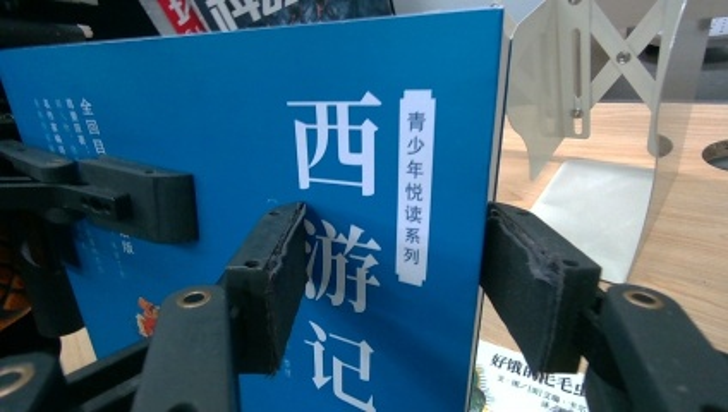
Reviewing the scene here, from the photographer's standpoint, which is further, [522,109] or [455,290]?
[522,109]

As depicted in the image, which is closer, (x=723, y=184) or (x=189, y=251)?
(x=189, y=251)

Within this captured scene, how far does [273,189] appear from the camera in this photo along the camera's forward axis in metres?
0.107

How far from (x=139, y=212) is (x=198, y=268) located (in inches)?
1.09

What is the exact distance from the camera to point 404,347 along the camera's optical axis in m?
0.105

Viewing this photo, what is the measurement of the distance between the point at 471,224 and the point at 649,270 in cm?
23.9

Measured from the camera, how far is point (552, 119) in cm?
32.0

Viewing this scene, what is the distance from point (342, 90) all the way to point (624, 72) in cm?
30.0

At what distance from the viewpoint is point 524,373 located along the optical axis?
0.722 feet

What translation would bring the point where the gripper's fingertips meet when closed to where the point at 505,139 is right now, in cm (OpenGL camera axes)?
(15.3, 8.1, -31.1)

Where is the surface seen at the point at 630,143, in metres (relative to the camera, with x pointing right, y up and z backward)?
(0.254, 0.059, -0.352)

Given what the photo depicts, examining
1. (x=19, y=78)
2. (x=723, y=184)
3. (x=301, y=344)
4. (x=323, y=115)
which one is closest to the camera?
(x=323, y=115)

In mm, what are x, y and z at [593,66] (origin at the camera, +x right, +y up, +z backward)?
(191, 116, -308)

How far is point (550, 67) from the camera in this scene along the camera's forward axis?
0.297m

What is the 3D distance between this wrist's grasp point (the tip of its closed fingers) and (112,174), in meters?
0.088

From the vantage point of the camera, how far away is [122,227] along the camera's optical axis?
12.0cm

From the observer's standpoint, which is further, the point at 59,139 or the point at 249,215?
the point at 59,139

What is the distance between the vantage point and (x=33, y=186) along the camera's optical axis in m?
0.117

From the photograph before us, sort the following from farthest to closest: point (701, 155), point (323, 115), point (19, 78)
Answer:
point (701, 155), point (19, 78), point (323, 115)

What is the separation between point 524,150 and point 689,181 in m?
0.141

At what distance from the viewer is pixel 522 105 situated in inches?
11.19

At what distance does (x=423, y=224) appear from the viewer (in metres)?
0.091

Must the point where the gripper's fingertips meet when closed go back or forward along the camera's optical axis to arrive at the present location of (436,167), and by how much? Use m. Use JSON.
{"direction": "back", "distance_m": 0.028}

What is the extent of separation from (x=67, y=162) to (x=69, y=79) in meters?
0.030

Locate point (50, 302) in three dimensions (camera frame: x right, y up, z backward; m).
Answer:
(-0.142, -0.044, -0.168)

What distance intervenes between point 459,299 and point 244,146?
0.070 metres

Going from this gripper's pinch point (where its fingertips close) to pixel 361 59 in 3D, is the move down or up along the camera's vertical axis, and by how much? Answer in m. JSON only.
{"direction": "up", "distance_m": 0.036}
